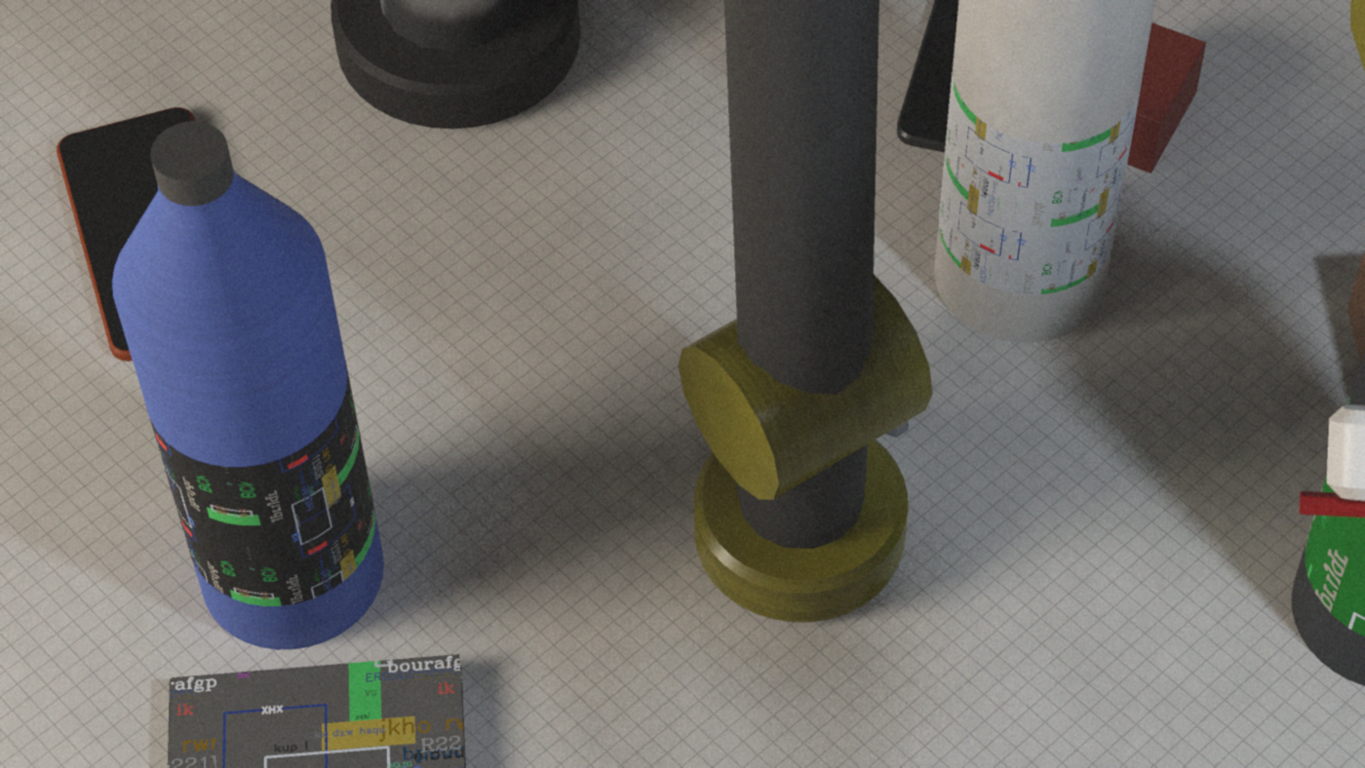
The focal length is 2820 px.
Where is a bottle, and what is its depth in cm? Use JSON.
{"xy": [249, 398], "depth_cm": 116.0}
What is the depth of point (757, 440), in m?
1.22
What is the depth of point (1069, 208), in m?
1.34
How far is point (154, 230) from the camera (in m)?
1.12
